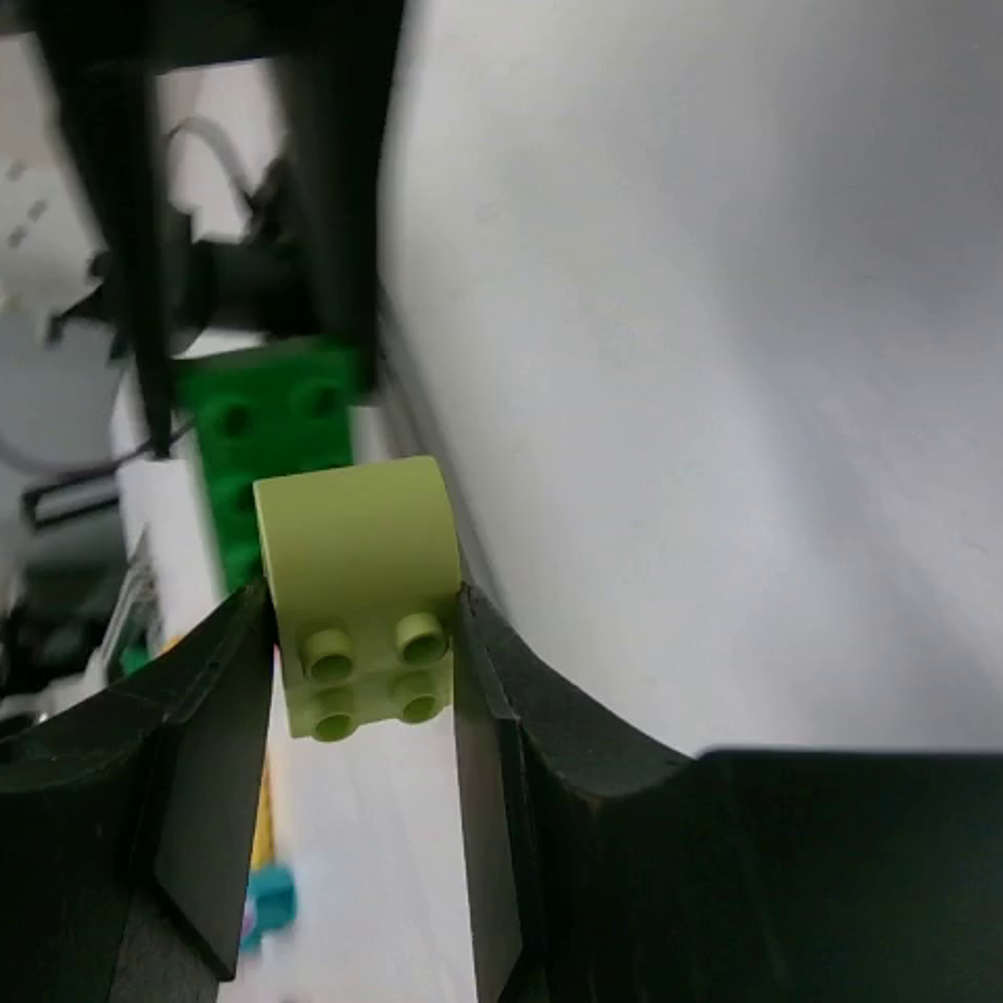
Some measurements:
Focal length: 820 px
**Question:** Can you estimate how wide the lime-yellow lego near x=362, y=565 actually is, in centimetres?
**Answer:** Approximately 3.0 centimetres

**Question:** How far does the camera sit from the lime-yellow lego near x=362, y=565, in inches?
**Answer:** Approximately 5.1 inches

